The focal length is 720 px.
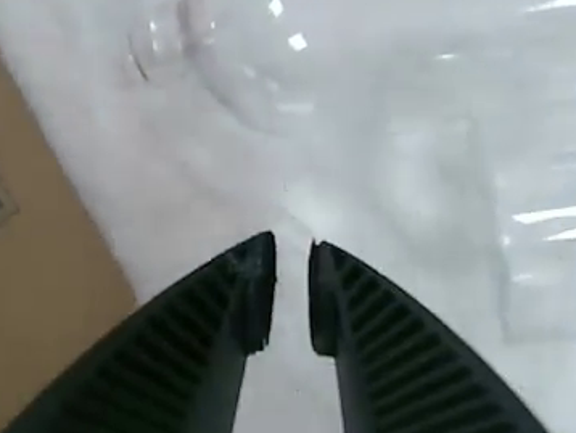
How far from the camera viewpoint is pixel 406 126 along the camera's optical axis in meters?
0.149

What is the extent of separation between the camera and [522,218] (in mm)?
151

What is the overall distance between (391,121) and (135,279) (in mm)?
71

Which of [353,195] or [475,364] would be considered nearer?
[475,364]

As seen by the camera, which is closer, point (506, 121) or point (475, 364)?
point (475, 364)

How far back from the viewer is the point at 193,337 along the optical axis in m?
0.110

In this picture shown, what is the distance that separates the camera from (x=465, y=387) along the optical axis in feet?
0.323

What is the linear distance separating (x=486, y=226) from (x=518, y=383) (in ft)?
0.129

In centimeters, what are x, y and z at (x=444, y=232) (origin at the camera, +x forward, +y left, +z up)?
(15.6, -3.4, -0.4)

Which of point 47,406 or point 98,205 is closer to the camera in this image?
point 47,406

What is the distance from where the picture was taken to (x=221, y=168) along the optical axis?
0.522 feet

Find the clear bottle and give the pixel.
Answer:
[258,39]

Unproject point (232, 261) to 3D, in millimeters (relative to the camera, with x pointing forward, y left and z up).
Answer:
(127, 10, -8)

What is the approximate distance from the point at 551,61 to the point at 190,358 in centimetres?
9.0

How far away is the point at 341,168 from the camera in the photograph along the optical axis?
15.5cm

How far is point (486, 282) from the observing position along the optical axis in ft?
0.518

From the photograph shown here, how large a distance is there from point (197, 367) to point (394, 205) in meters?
0.067

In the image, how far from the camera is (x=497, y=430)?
0.090 m
